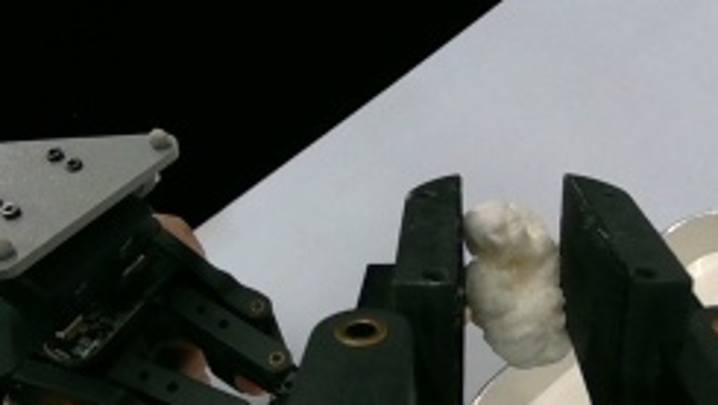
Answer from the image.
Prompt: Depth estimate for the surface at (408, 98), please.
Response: 20.2 in

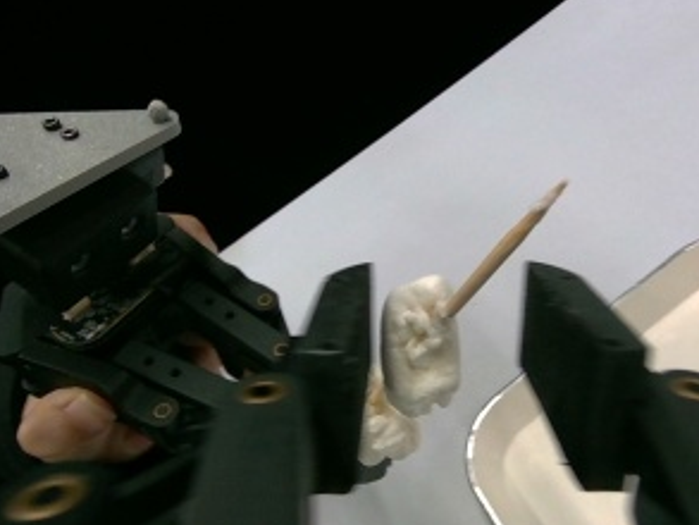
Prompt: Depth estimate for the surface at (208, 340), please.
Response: 7.7 in

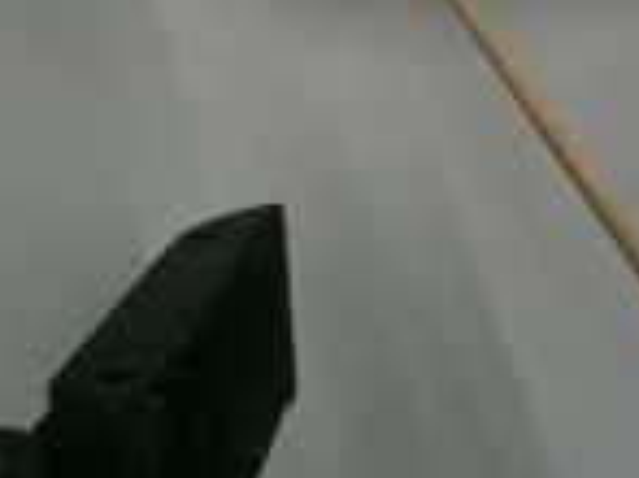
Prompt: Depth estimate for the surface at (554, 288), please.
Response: 5.9 in

